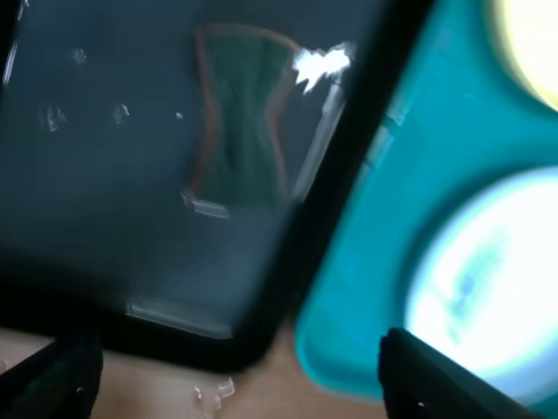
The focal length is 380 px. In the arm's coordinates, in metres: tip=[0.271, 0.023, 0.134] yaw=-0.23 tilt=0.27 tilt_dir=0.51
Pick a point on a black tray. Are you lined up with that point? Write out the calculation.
Black tray: at (45, 291)
Going straight down, the gripper lands at: (194, 205)
Offset right in the picture ≈ -0.091 m
Offset up in the picture ≈ -0.050 m
Picture right, in the arm's axes = (cos(yaw), sin(yaw)) = (cos(-0.23), sin(-0.23)) = (0.974, -0.228)
Picture up, in the arm's axes = (-sin(yaw), cos(yaw)) = (0.228, 0.974)
Move = offset right × picture right + offset up × picture up = -0.091 × (0.974, -0.228) + (-0.050) × (0.228, 0.974) = (-0.100, -0.028) m
New position = tip + move = (0.271, 0.023) + (-0.100, -0.028) = (0.171, -0.005) m
Distance to move = √((-0.100)² + (-0.028)²) = 0.104 m
Lined up (within 0.02 m)? 0.104 ≥ 0.02, so no
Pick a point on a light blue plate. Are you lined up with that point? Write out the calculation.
Light blue plate: at (469, 132)
Going straight down, the gripper lands at: (194, 205)
Offset right in the picture ≈ 0.181 m
Offset up in the picture ≈ 0.041 m
Picture right, in the arm's axes = (cos(yaw), sin(yaw)) = (cos(-0.23), sin(-0.23)) = (0.974, -0.228)
Picture up, in the arm's axes = (-sin(yaw), cos(yaw)) = (0.228, 0.974)
Move = offset right × picture right + offset up × picture up = 0.181 × (0.974, -0.228) + 0.041 × (0.228, 0.974) = (0.186, -0.001) m
New position = tip + move = (0.271, 0.023) + (0.186, -0.001) = (0.457, 0.022) m
Distance to move = √(0.186² + (-0.001)²) = 0.186 m
Lined up (within 0.02 m)? 0.186 ≥ 0.02, so no
